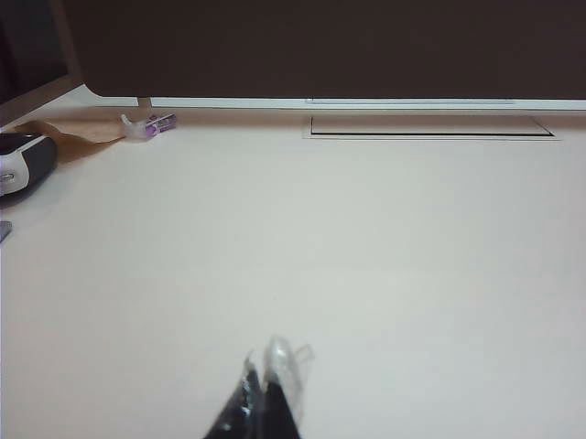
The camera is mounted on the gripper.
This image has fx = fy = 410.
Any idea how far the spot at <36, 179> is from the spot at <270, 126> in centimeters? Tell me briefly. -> About 34.6 centimeters.
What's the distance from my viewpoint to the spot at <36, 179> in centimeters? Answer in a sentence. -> The spot at <36, 179> sits about 49.3 centimeters away.
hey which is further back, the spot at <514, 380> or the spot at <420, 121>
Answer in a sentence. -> My answer is the spot at <420, 121>.
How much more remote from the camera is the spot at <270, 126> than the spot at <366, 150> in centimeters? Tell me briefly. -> Roughly 9.5 centimeters.
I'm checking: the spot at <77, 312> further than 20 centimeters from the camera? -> yes
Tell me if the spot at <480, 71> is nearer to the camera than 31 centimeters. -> no
